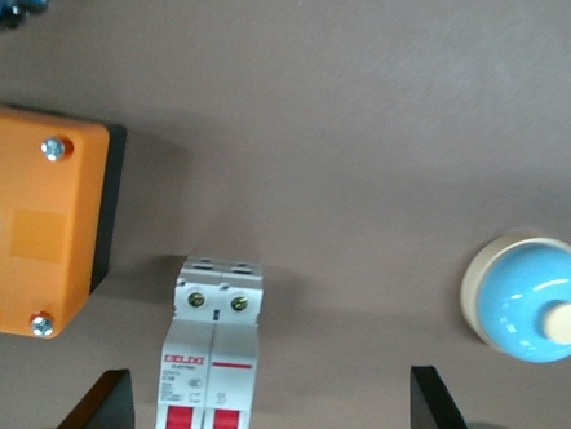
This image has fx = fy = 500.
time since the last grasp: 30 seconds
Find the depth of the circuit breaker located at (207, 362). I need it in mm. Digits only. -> 189
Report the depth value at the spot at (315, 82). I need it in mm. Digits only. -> 230
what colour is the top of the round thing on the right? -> it's light blue with a cream knob.
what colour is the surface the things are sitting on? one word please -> grey
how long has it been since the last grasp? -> 30 seconds
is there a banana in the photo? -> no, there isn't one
